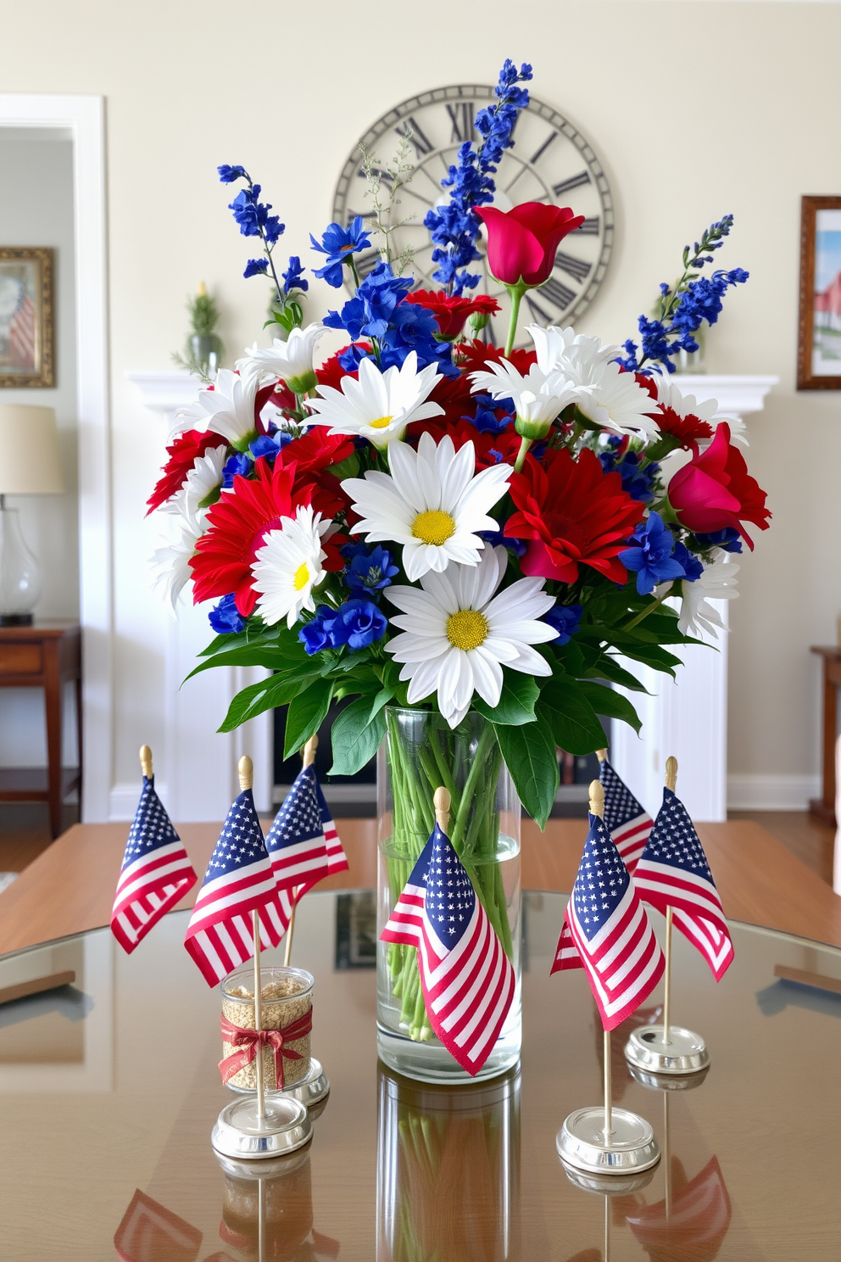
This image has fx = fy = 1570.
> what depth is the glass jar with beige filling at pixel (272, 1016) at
Roughly 107.0 centimeters
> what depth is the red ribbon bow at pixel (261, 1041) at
Roughly 104.8 centimeters
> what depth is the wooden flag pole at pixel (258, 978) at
Roughly 103.0 centimeters
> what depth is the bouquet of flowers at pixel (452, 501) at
Roughly 98.3 centimeters
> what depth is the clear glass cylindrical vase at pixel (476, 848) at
Roughly 109.9 centimeters
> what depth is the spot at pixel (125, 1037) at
Roughly 121.4 centimeters
